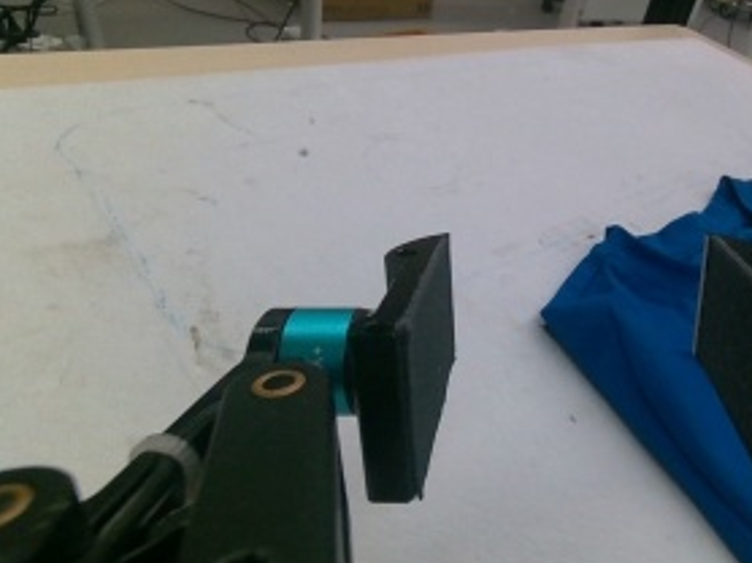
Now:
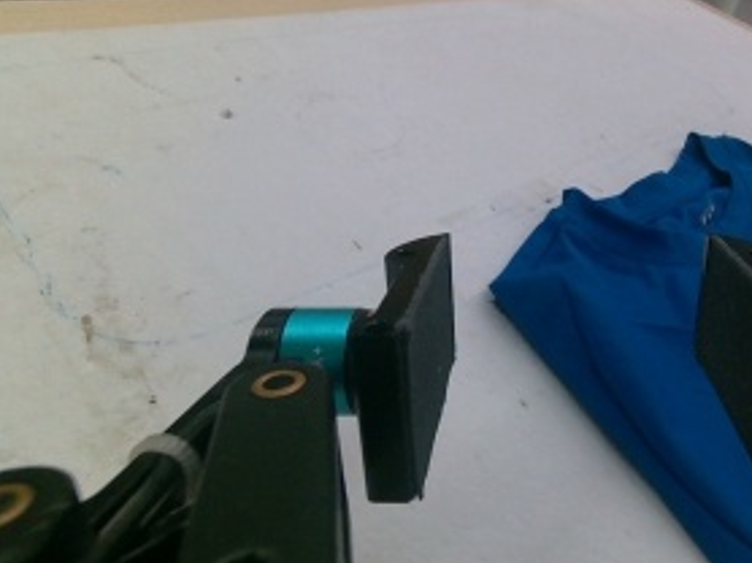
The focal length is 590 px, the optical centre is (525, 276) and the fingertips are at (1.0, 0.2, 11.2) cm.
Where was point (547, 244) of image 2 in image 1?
[592, 275]
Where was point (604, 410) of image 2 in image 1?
[646, 426]
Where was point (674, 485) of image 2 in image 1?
[710, 494]
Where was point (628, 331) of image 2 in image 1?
[668, 356]
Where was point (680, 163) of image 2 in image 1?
[713, 204]
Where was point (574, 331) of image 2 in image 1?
[619, 355]
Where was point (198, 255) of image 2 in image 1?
[285, 277]
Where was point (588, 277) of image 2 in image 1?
[631, 306]
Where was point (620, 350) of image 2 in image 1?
[662, 373]
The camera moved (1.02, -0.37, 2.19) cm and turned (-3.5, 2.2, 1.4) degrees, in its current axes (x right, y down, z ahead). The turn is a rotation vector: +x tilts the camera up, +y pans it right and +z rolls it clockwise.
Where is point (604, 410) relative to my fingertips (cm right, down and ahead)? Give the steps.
Match in image 1: (646, 426)
Lens distortion: small
Corrected for the turn = (646, 426) rotated by (3.5, -2.2, -1.4) degrees = (624, 385)
Disparity in y = 385 - 410 = -25 px
Pixels from centre = 385 - 276 = 109 px
Depth = (focal length · move down - pixels from centre · move ahead) / disparity = (590 · (-0.37) - 109 · 2.19) / (-25) = (-218.3 - 238.71) / (-25) = -457.01 / (-25) = 18.3 cm
Right of the camera = (x - centre x) · depth / focal length = (604 - 525) · 18.3 / 590 = 2.5 cm
Down from the camera = (y - centre y) · depth / focal length = (410 - 276) · 18.3 / 590 = 4.2 cm
Offset = (right, down, depth) - fingertips = (2.5, 4.2, 18.3) - (1.0, 0.2, 11.2) = (1.5, 4.0, 7.1) cm
If I closed now, would that point be between the fingertips? no
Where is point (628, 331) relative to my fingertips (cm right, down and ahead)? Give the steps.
Match in image 1: (668, 356)
Lens distortion: small
Corrected for the turn = (668, 356) rotated by (3.5, -2.2, -1.4) degrees = (645, 316)
Disparity in x = 645 - 628 = 17 px
Pixels from centre = 645 - 525 = 120 px
Depth = (focal length · move right - pixels from centre · move ahead) / disparity = (590 · 1.02 - 120 · 2.19) / 17 = (601.8 - 262.8) / 17 = 339 / 17 = 19.9 cm
Right of the camera = (x - centre x) · depth / focal length = (628 - 525) · 19.9 / 590 = 3.5 cm
Down from the camera = (y - centre y) · depth / focal length = (331 - 276) · 19.9 / 590 = 1.9 cm
Offset = (right, down, depth) - fingertips = (3.5, 1.9, 19.9) - (1.0, 0.2, 11.2) = (2.5, 1.7, 8.7) cm
If I closed now, would that point be between the fingertips? no
